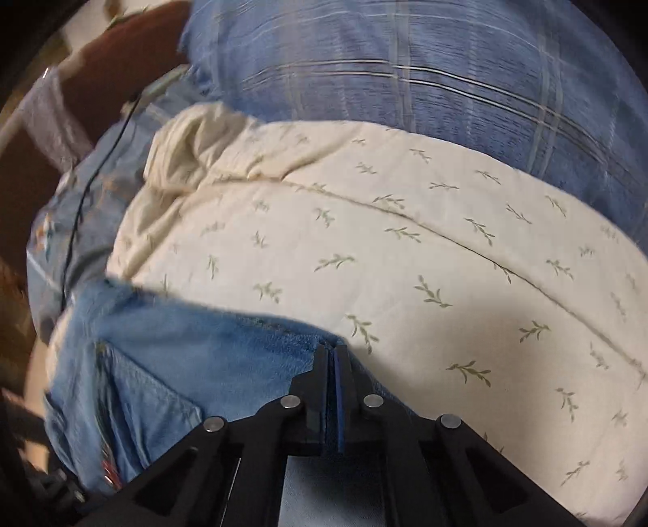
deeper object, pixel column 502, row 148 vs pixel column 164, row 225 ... pixel column 164, row 225
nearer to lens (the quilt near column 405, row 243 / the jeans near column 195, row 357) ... the jeans
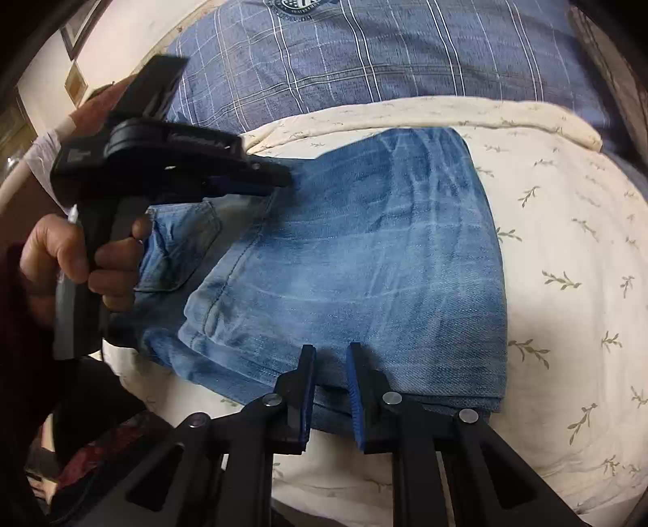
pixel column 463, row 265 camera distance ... 109 mm
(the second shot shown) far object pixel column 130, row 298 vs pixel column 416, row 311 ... pixel column 130, row 298
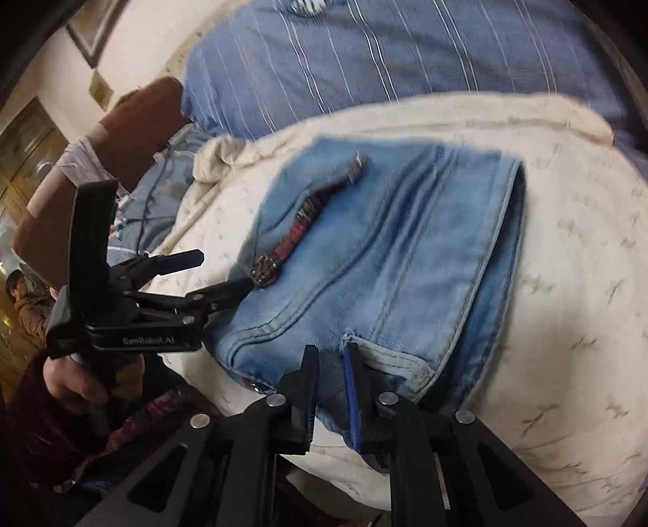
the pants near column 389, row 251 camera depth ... 130 mm
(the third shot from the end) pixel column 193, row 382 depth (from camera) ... 118 mm
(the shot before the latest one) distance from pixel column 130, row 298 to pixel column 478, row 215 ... 232 mm
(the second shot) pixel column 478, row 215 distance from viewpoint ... 119 mm
